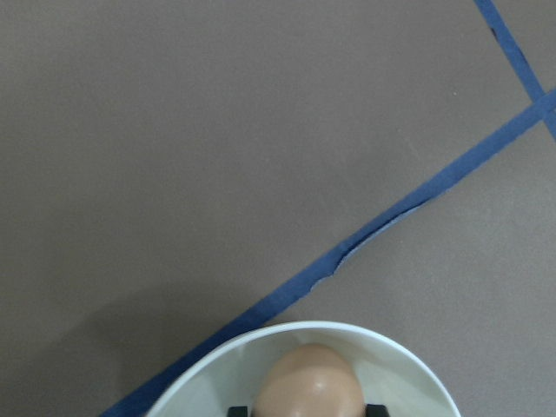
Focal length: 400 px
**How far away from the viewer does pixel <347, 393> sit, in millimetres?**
155 mm.

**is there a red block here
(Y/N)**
N.

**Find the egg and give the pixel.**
<312, 382>

